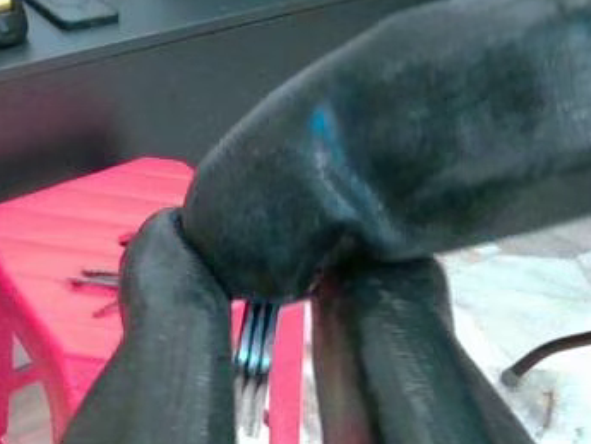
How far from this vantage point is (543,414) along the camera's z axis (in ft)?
3.76

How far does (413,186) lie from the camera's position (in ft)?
0.24

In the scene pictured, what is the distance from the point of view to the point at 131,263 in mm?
85

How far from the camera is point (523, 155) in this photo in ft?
0.23

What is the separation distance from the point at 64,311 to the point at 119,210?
163 millimetres

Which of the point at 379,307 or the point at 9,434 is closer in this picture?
the point at 379,307

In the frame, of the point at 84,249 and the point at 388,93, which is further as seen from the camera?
the point at 84,249

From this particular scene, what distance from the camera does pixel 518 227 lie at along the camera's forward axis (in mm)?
77

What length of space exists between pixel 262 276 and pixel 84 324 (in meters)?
0.54

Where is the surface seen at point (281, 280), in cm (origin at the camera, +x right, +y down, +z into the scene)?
(-0.1, 0.6, 7.7)

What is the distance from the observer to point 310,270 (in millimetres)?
76

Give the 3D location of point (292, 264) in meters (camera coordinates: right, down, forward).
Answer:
(0.000, 0.005, 0.076)

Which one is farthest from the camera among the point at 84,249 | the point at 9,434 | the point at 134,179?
the point at 9,434

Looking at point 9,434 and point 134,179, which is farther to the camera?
point 9,434

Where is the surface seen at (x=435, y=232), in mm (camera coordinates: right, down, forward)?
(15, 1, 74)

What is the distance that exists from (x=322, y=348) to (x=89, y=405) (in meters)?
0.02

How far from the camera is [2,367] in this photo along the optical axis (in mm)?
793

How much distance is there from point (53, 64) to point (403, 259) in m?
0.73

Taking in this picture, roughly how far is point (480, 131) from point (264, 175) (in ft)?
0.07

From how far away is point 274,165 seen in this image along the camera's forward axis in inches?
3.03

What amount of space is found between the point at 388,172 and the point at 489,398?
2.4cm

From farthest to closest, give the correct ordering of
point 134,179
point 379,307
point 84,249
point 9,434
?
point 9,434
point 134,179
point 84,249
point 379,307

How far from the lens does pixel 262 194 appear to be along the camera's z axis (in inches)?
3.03
